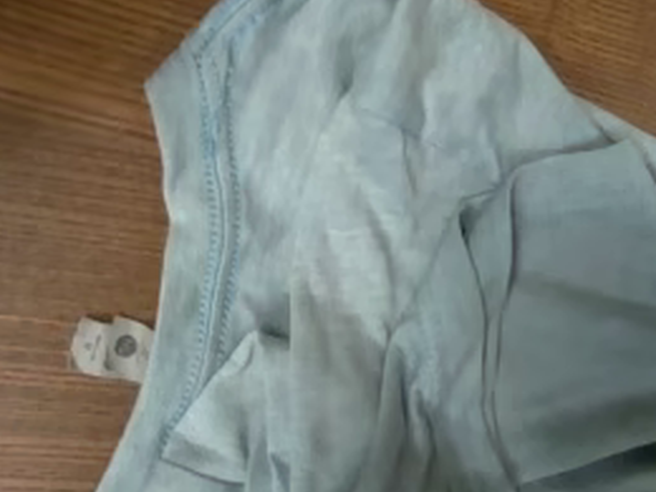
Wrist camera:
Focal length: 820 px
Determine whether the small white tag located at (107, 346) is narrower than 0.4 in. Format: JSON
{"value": false}
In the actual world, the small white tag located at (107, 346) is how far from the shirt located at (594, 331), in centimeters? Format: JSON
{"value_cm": 15.7}
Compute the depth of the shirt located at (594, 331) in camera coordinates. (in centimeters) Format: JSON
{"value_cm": 28.5}
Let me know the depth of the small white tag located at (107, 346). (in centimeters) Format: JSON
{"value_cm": 23.6}
